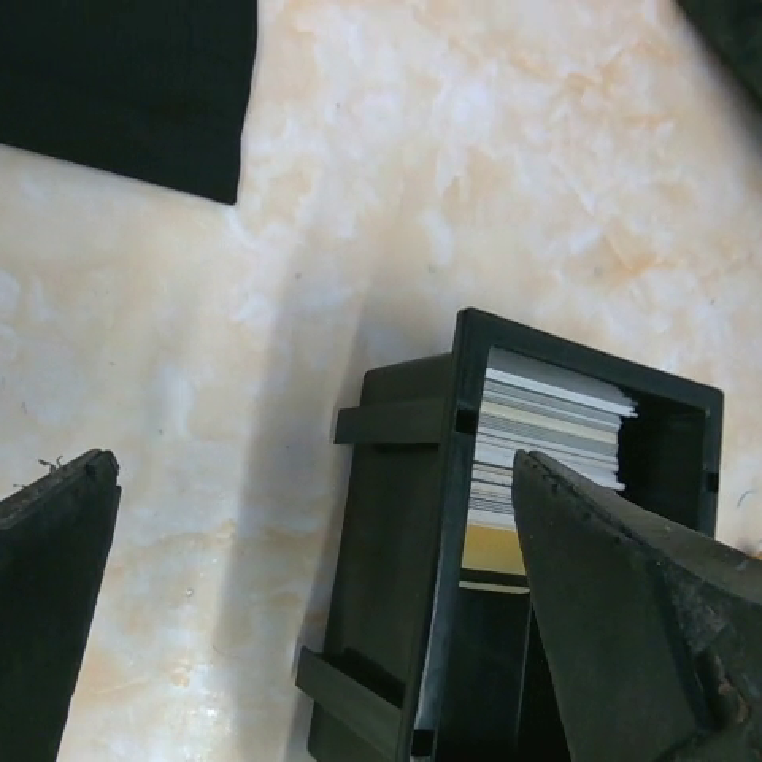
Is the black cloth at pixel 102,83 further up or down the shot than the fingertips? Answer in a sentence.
The black cloth at pixel 102,83 is further up in the shot.

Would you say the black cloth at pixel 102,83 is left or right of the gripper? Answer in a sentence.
Horizontally, the black cloth at pixel 102,83 is offset from the gripper to the left.

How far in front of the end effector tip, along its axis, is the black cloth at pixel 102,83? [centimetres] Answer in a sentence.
For the fingertips to be even with the black cloth at pixel 102,83, the arm must advance 14.5 cm.

